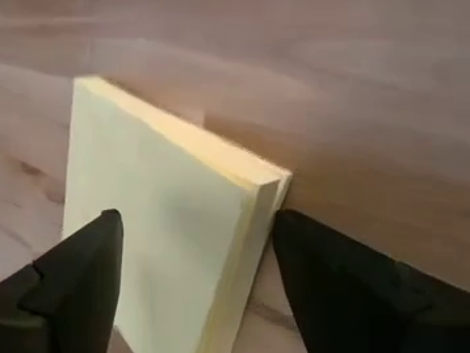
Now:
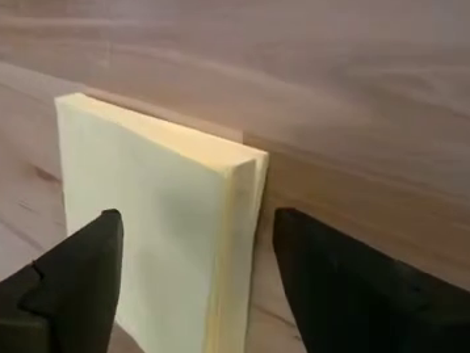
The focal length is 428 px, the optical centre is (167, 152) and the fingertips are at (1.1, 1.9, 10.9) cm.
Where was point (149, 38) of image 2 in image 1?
[128, 33]
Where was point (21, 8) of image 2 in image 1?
[14, 10]
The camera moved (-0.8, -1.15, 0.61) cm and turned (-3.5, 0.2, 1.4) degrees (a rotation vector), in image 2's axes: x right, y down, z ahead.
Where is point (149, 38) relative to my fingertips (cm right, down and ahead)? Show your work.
Same point in image 1: (128, 33)
Lens distortion: small
Without the rotation = (128, 33) rotated by (3.5, -0.2, -1.4) degrees = (122, 5)
Shift in y = 5 - 38 = -33 px
Pixels from centre = 5 - 152 = -147 px
Depth = (focal length × move down - pixels from centre × move ahead) / shift = (428 × (-1.15) - (-147) × 0.61) / (-33) = (-492.2 - (-89.67)) / (-33) = -402.53 / (-33) = 12.2 cm
Right of the camera = (x - centre x) × depth / focal length = (149 - 167) × 12.2 / 428 = -0.5 cm
Down from the camera = (y - centre y) × depth / focal length = (38 - 152) × 12.2 / 428 = -3.2 cm
Offset = (right, down, depth) - fingertips = (-0.5, -3.2, 12.2) - (1.1, 1.9, 10.9) = (-1.6, -5.1, 1.3) cm
Would the fingertips close on that exact spot? no
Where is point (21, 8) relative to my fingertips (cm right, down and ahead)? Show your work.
Same point in image 1: (14, 10)
Lens distortion: small
Without the rotation = (14, 10) rotated by (3.5, -0.2, -1.4) degrees = (5, -16)
Shift in y = -16 - 8 = -24 px
Pixels from centre = -16 - 152 = -168 px
Depth = (focal length × move down - pixels from centre × move ahead) / shift = (428 × (-1.15) - (-168) × 0.61) / (-24) = (-492.2 - (-102.48)) / (-24) = -389.72 / (-24) = 16.2 cm
Right of the camera = (x - centre x) × depth / focal length = (21 - 167) × 16.2 / 428 = -5.5 cm
Down from the camera = (y - centre y) × depth / focal length = (8 - 152) × 16.2 / 428 = -5.5 cm
Offset = (right, down, depth) - fingertips = (-5.5, -5.5, 16.2) - (1.1, 1.9, 10.9) = (-6.6, -7.4, 5.3) cm
Would the fingertips close on that exact spot? no
